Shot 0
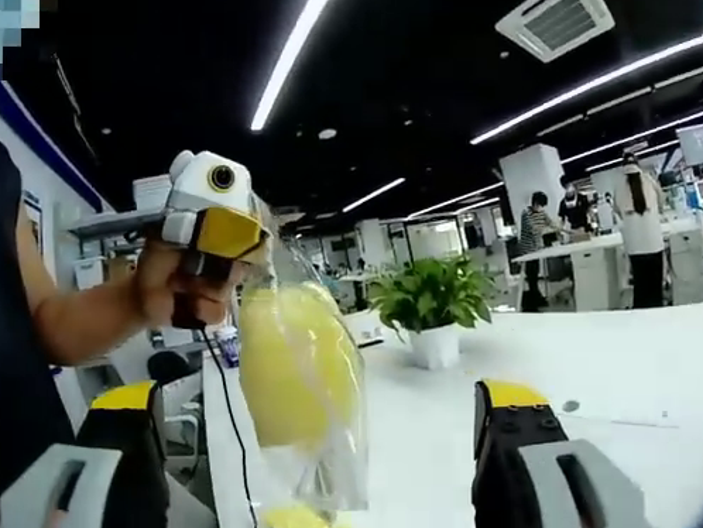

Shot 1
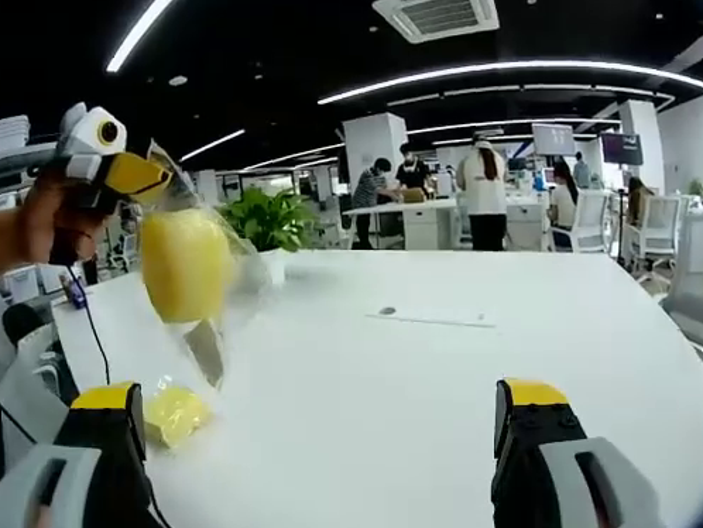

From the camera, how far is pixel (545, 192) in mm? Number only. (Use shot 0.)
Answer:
4164
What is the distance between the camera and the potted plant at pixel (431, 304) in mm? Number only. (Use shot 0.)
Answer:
736
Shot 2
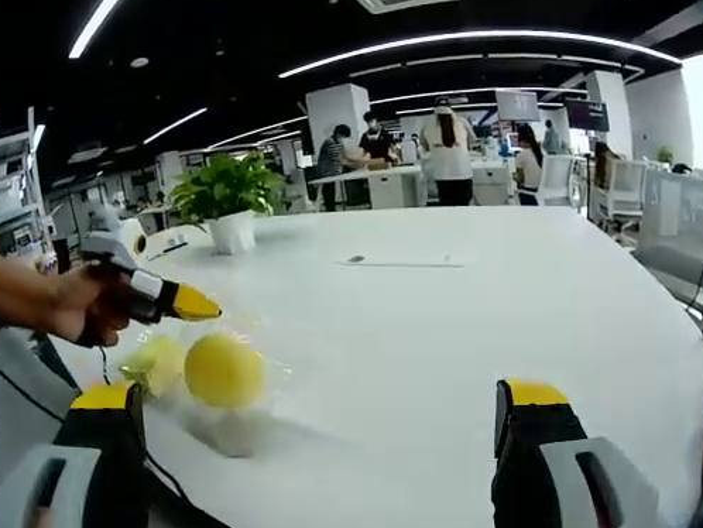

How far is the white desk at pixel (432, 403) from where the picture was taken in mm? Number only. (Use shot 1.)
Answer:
359
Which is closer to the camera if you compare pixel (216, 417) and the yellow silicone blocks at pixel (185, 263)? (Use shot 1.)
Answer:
yellow silicone blocks at pixel (185, 263)
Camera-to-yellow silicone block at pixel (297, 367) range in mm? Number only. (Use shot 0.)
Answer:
93
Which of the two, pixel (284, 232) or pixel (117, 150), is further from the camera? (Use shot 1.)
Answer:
pixel (284, 232)
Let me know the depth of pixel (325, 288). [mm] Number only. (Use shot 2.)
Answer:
578
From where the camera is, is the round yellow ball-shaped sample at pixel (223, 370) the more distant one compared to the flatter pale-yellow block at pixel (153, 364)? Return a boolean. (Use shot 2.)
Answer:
False
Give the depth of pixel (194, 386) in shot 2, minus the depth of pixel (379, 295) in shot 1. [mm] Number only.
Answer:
-533
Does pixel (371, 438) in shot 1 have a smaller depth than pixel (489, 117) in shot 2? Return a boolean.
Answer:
True
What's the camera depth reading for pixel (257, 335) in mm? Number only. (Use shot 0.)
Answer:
99
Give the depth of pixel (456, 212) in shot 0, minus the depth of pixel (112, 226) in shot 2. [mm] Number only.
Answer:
5407
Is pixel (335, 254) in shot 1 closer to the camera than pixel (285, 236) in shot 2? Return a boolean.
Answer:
False
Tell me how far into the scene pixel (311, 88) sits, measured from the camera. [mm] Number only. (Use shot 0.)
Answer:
2476
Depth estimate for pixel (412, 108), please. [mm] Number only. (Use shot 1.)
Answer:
5120
